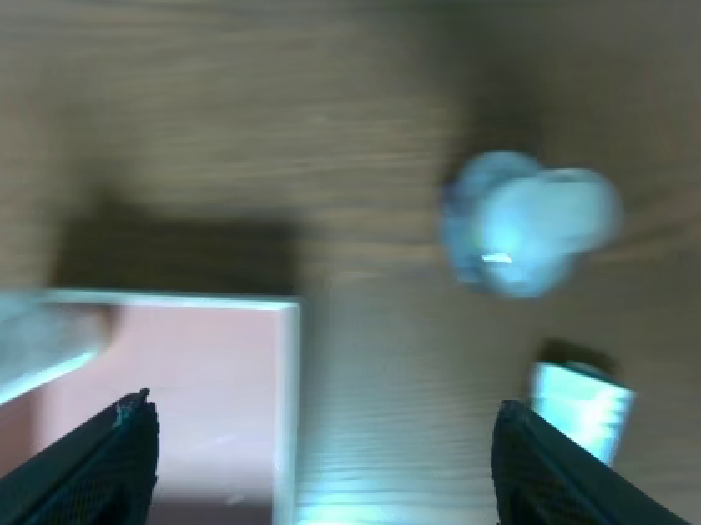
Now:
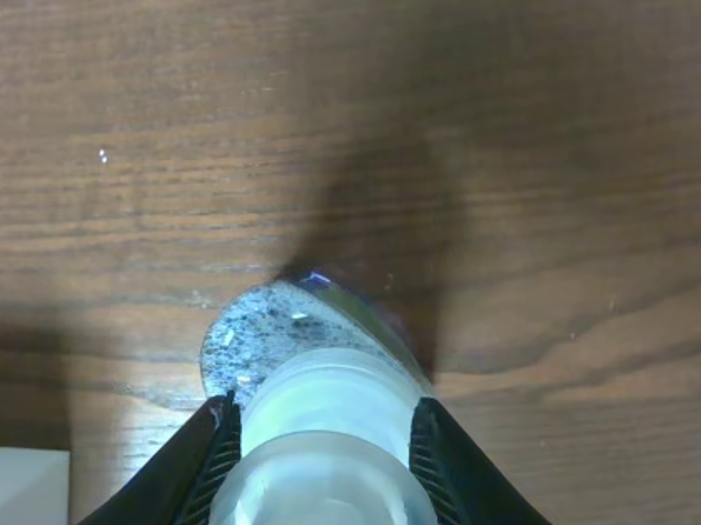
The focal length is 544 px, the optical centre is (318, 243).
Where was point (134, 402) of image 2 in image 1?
[342, 267]
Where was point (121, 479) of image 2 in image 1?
[330, 314]
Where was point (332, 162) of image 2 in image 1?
[455, 122]
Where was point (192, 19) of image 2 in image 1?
[369, 38]
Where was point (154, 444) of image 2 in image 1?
[350, 291]
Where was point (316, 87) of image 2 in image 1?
[444, 78]
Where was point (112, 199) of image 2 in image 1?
[322, 145]
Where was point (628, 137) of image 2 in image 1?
[628, 106]
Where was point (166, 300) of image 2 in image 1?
[356, 204]
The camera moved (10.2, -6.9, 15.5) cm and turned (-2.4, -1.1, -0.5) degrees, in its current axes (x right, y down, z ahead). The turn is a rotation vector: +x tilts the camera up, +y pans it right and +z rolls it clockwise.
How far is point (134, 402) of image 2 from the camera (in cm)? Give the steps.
Same point in image 1: (342, 267)
Lens distortion: small
Without the rotation = (342, 267) rotated by (2.4, 1.1, 0.5) degrees = (352, 244)
Disparity in x = 352 - 134 = 218 px
Pixels from centre = 352 - 318 = 34 px
Depth = (focal length * move right - pixels from centre * move ahead) / disparity = (544 * 10.2 - 34 * 15.5) / 218 = (5548.8 - 527) / 218 = 5021.8 / 218 = 23.0 cm
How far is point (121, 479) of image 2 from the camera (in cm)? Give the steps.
Same point in image 1: (330, 314)
Lens distortion: small
Without the rotation = (330, 314) rotated by (2.4, 1.1, 0.5) degrees = (340, 291)
Disparity in x = 340 - 121 = 219 px
Pixels from centre = 340 - 318 = 22 px
Depth = (focal length * move right - pixels from centre * move ahead) / disparity = (544 * 10.2 - 22 * 15.5) / 219 = (5548.8 - 341) / 219 = 5207.8 / 219 = 23.8 cm
